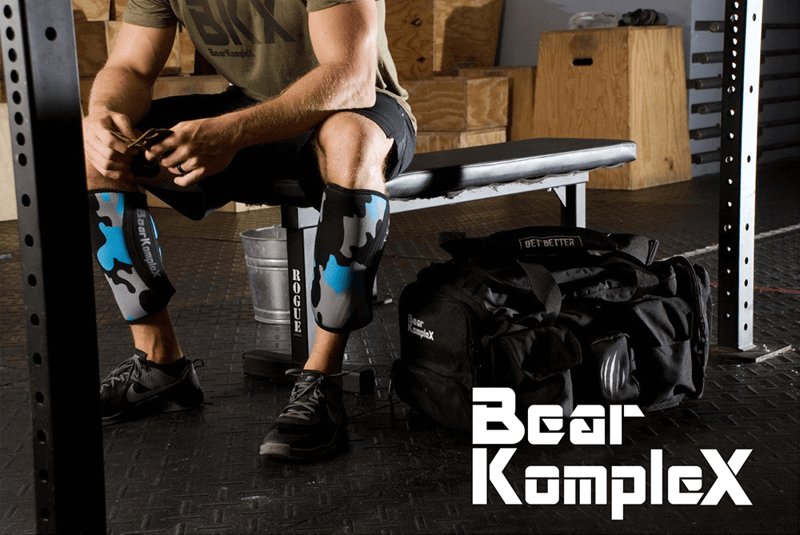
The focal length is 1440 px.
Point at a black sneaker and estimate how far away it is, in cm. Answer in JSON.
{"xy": [148, 389], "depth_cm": 283.0}
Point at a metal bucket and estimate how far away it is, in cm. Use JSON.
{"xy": [268, 273], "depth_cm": 345.7}
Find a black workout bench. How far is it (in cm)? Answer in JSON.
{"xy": [439, 193], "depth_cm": 309.7}
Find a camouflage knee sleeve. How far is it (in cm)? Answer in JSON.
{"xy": [348, 256], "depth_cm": 268.4}
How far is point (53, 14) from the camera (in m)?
2.022
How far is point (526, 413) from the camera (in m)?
2.682
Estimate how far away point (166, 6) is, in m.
2.931
